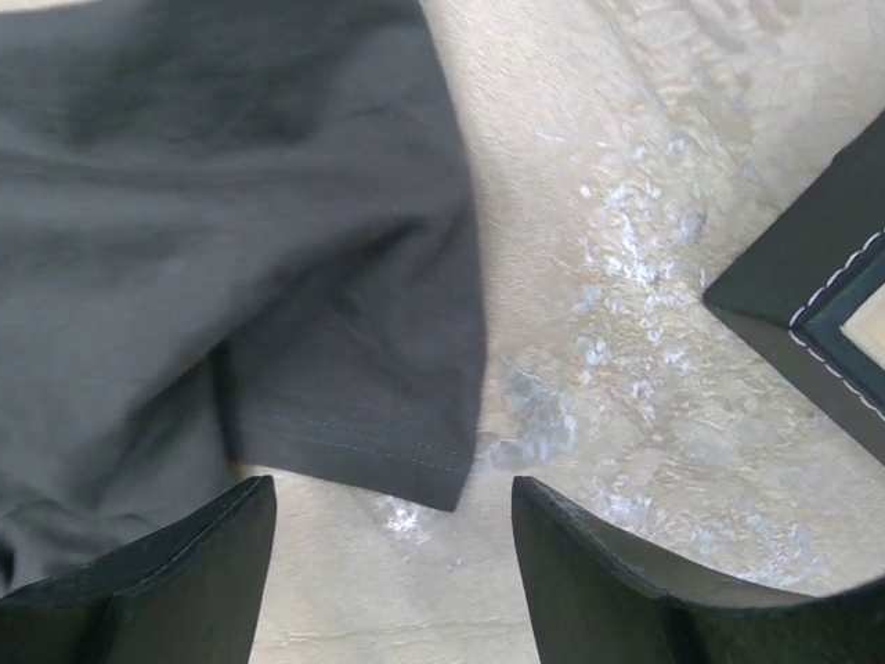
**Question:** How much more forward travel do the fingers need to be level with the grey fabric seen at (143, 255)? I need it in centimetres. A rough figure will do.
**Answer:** 4 centimetres

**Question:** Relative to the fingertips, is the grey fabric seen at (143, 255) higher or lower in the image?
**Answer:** Higher

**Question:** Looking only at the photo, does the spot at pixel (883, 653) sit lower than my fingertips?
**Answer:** Yes

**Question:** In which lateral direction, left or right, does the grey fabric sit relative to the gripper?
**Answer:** Left

